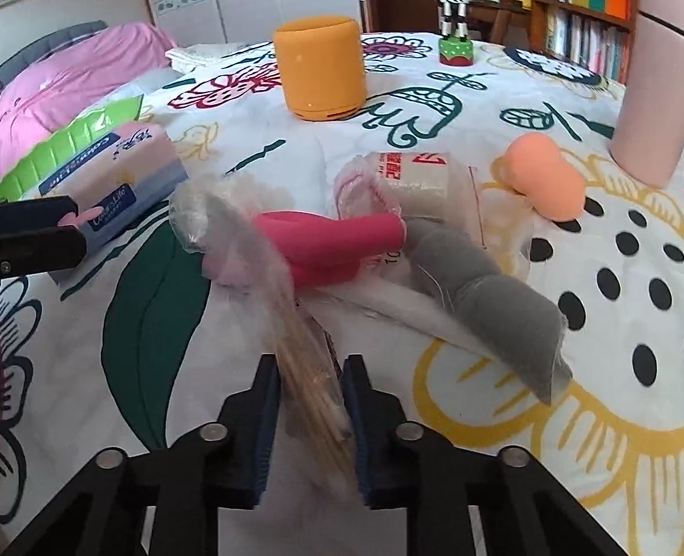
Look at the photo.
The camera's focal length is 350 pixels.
In the actual world, pixel 260,231 is how far from the peach sponge at 546,180 in inches? Roughly is fine. Digits only.
6

ok so the peach sponge at 546,180 and pixel 54,110, which one is further away from the camera in this shot
pixel 54,110

How far back from the lens is pixel 260,231 in inches? Roughly is fine. Digits only.
5

What's farther from the viewpoint: pixel 416,430 or pixel 436,317?
pixel 436,317

Which sits closer to the camera, pixel 167,419 or pixel 139,101, in this frame?
pixel 167,419

